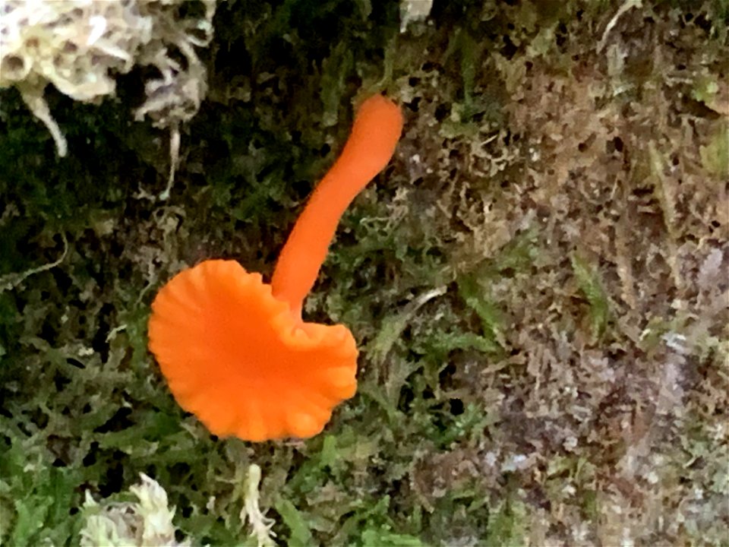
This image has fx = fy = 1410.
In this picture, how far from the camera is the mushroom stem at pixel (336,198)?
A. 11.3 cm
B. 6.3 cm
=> A
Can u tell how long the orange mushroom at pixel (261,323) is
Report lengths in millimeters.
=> 30 mm
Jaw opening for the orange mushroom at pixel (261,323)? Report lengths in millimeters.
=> 16 mm
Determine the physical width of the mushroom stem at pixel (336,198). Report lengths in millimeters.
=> 3 mm
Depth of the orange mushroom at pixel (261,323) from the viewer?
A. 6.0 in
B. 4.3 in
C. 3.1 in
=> B
